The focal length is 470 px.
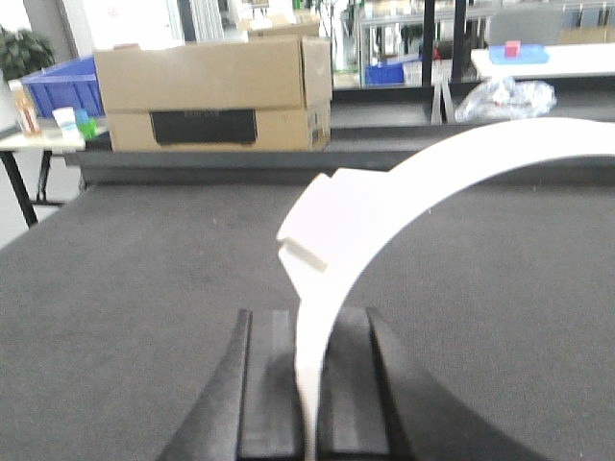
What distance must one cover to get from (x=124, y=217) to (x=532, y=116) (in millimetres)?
1199

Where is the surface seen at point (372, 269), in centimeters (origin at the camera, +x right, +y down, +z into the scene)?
(9.9, 8.2, 71.7)

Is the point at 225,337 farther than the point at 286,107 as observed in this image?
No

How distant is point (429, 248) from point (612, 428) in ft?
1.161

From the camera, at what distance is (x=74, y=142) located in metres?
1.611

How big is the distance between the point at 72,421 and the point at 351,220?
0.536 metres

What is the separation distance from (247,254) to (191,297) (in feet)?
0.425

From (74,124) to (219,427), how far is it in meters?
1.828

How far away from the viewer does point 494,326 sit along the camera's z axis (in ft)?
1.928

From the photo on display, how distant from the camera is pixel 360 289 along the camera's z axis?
677 millimetres

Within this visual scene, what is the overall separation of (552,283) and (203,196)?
0.678 m

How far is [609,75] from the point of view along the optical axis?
164.9cm

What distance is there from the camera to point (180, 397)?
1.752 feet

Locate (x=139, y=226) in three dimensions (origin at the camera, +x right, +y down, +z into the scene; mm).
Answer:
(-322, 21, 920)

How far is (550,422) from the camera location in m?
0.463

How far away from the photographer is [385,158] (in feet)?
3.112

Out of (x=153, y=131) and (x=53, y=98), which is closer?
(x=153, y=131)

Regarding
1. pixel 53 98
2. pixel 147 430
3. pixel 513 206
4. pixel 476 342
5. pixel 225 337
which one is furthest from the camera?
pixel 53 98

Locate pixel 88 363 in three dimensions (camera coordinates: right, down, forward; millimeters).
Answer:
(-271, 185, 595)

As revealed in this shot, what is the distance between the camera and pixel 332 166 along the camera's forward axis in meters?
0.978

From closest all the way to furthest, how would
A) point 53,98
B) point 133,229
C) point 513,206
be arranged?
point 513,206, point 133,229, point 53,98

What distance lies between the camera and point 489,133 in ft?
0.355
